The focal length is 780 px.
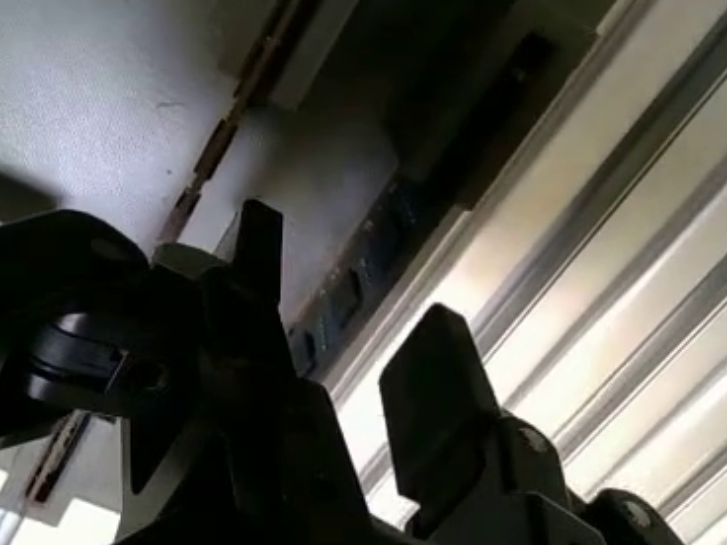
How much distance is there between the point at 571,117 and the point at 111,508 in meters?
0.147

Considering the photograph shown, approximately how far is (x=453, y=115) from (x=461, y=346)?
41 mm

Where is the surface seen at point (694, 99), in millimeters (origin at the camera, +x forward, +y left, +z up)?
(163, -66, 34)

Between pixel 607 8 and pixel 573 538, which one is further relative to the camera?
pixel 607 8

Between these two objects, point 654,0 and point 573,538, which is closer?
point 573,538

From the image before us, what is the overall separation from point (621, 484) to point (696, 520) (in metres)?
0.029

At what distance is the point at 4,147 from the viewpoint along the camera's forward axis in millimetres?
149

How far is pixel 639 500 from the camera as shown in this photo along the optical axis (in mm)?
119

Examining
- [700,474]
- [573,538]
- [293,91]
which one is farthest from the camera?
[700,474]

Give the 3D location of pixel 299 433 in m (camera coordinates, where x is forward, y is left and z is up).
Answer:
(0.087, 0.007, -0.018)

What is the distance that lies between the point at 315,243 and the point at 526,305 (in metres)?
0.053

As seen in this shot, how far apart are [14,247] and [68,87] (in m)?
0.058

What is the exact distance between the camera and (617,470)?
0.211 meters

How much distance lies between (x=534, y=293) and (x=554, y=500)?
0.079m

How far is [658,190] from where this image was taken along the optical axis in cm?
17.2

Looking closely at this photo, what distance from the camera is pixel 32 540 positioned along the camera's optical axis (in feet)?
0.685

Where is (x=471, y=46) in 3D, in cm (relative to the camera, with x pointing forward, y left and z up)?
(13.7, -1.8, 3.8)

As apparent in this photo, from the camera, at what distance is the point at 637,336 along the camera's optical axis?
19.0 cm

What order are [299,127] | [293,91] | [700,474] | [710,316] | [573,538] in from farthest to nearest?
[700,474], [710,316], [299,127], [293,91], [573,538]

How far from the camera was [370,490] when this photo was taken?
208 mm

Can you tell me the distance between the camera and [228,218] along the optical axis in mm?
160

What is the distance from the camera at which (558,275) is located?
7.10 inches
